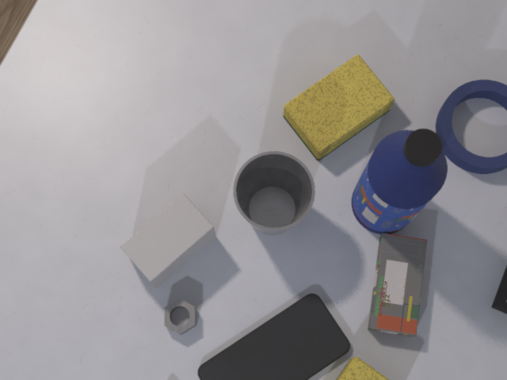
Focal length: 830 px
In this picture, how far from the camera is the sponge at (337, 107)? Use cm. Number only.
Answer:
89.0
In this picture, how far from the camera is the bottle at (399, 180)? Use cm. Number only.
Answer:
72.5
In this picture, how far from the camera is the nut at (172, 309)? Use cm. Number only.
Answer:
85.8
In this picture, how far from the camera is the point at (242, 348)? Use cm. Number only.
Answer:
85.8
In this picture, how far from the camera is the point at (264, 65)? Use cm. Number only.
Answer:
93.9
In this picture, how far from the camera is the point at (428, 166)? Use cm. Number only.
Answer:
70.8
